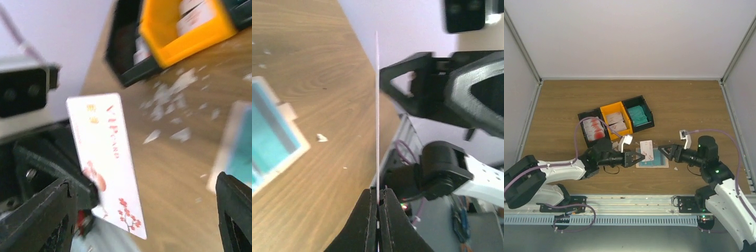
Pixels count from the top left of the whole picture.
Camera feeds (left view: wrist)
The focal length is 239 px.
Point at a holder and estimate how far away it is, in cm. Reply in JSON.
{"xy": [226, 143], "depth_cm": 26.7}
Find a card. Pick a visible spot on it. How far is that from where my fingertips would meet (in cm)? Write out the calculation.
Where the fingertips would meet: at (146, 189), depth ≈ 9.6 cm
Card: at (106, 160), depth ≈ 14.5 cm
Forward = object depth - fingertip depth = 14.5 - 9.6 = 4.9 cm
Right of the fingertips ≈ -2.5 cm
Down from the fingertips ≈ 0.0 cm
Straight-line distance = √(forward² + right² + down²) = √(4.9² + (-2.5)² + 0.0²) = 5.5 cm
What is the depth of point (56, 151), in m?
0.181
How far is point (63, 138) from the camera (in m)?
0.195
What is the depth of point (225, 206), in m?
0.092
